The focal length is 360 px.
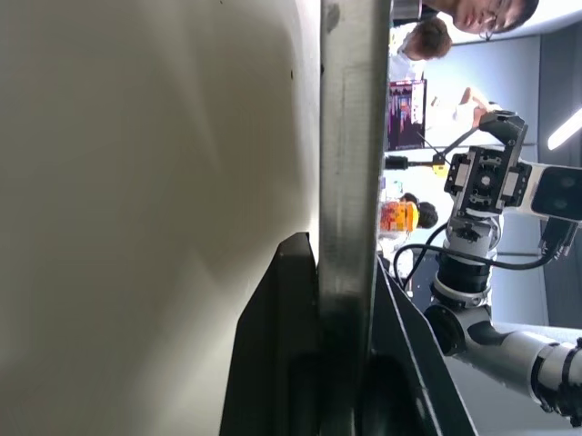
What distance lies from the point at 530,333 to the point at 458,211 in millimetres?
146

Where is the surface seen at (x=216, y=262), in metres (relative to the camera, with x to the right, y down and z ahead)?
(-0.020, 0.011, 0.096)

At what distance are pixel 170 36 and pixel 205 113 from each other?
0.064 ft

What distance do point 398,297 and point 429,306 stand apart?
35.9cm

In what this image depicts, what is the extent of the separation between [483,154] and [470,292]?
0.155m

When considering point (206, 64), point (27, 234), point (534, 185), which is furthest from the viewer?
point (534, 185)

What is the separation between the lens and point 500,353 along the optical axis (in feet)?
1.147

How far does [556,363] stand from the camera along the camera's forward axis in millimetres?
320

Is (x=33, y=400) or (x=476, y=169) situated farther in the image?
(x=476, y=169)

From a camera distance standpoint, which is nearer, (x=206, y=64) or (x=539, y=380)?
(x=206, y=64)

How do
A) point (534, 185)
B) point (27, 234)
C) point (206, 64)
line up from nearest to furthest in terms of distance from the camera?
1. point (27, 234)
2. point (206, 64)
3. point (534, 185)

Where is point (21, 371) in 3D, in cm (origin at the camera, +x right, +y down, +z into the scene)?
(-4.0, 2.3, 5.2)

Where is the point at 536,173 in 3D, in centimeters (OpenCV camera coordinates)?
(19.6, -3.6, 28.3)

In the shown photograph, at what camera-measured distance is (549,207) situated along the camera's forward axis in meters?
0.279

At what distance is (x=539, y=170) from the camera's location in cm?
28.2

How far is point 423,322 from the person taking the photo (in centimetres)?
6.7

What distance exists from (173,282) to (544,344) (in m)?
0.382

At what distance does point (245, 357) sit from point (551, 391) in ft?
1.240

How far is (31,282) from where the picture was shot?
2.09 inches

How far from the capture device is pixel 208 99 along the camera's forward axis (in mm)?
94

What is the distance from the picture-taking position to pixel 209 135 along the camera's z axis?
94 mm

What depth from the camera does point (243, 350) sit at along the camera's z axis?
0.063 m

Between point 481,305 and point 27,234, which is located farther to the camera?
point 481,305
